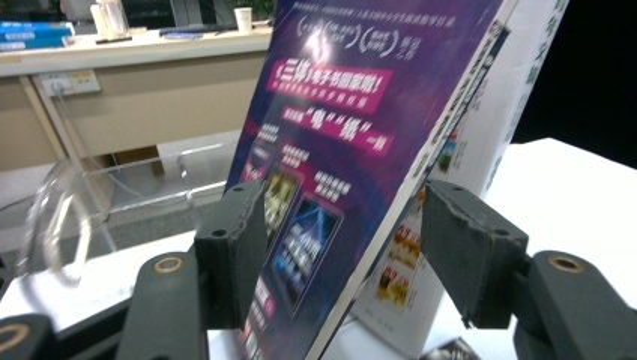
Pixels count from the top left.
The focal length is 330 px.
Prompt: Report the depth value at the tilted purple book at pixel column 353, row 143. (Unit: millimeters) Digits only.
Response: 177

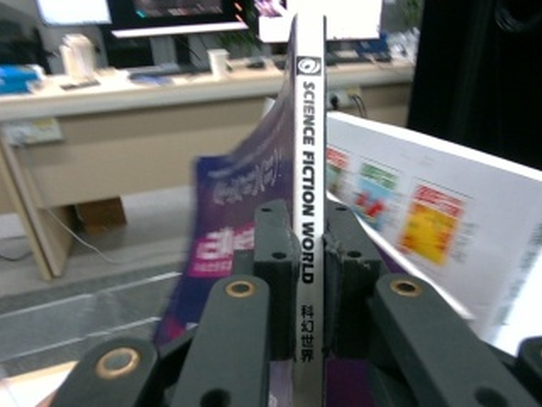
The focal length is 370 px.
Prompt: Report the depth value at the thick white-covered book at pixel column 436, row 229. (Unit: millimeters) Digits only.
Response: 149

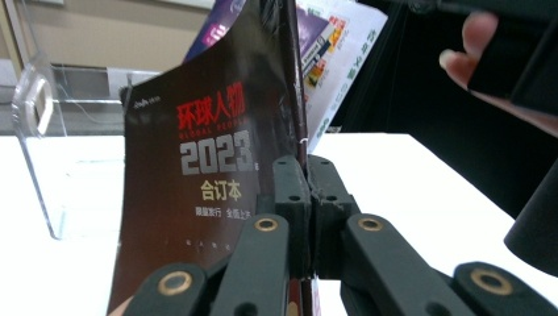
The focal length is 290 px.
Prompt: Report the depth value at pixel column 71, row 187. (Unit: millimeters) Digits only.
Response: 338

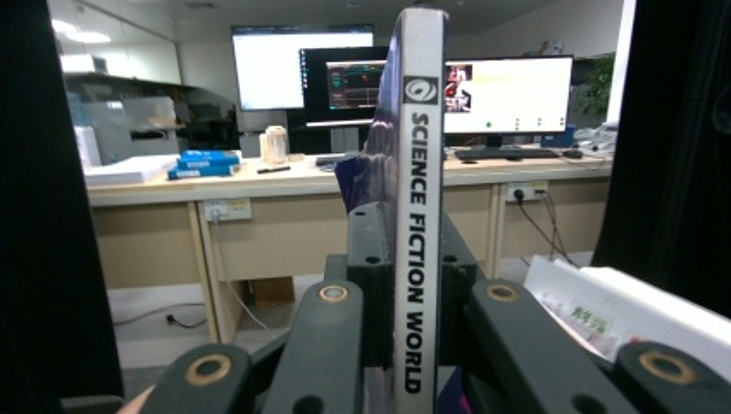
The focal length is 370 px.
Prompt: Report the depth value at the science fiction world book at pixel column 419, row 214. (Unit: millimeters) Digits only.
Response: 72

